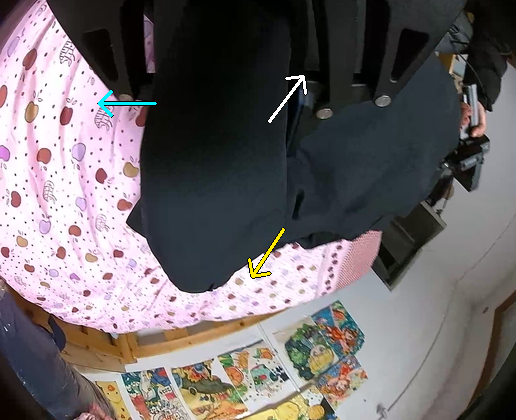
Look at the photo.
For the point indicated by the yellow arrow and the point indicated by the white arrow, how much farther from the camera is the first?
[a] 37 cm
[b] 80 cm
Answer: [a]
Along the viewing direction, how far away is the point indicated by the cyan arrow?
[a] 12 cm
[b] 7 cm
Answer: [a]
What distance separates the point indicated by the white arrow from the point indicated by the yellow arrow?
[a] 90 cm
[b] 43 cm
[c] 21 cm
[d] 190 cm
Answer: [b]
